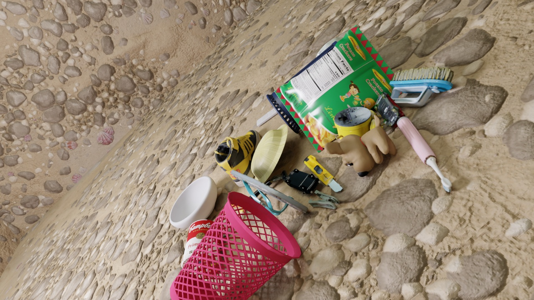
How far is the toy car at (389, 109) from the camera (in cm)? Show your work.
Opposite edges: (377, 98), (397, 121)
Actual size across the view ≈ 6.6 cm
Size in pixels = √((397 - 377)² + (121 - 98)²) = 30 px
Focal length ≈ 380 px
Distance = focal length · actual size / size in pixels = 380 · 6.6 / 30 = 83.6 cm
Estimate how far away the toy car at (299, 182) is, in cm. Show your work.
Opposite edges: (285, 176), (314, 190)
Actual size across the view ≈ 7.4 cm
Size in pixels = √((314 - 285)² + (190 - 176)²) = 32 px
Distance = focal length · actual size / size in pixels = 380 · 7.4 / 32 = 87.9 cm
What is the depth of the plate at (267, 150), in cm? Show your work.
Opposite edges: (284, 124), (256, 179)
Actual size across the view ≈ 16.8 cm
Size in pixels = √((284 - 256)² + (179 - 124)²) = 62 px
Distance = focal length · actual size / size in pixels = 380 · 16.8 / 62 = 103.0 cm
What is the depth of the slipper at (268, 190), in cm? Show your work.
Opposite edges: (229, 172), (307, 212)
Actual size across the view ≈ 20.7 cm
Size in pixels = √((307 - 229)² + (212 - 172)²) = 88 px
Distance = focal length · actual size / size in pixels = 380 · 20.7 / 88 = 89.4 cm
